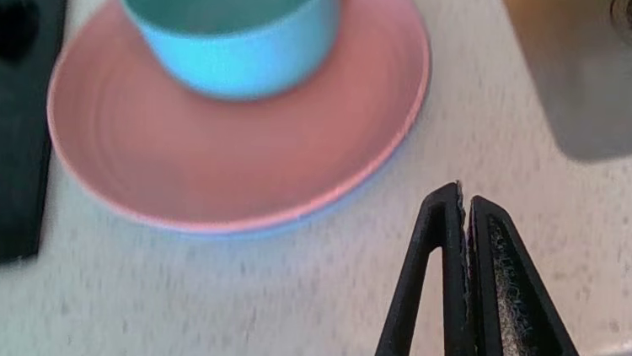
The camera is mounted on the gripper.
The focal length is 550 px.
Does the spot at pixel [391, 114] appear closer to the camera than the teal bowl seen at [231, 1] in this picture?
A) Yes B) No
A)
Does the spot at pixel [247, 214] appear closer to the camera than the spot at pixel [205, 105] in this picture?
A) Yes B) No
A)
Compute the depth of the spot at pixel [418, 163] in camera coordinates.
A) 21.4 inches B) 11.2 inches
B)
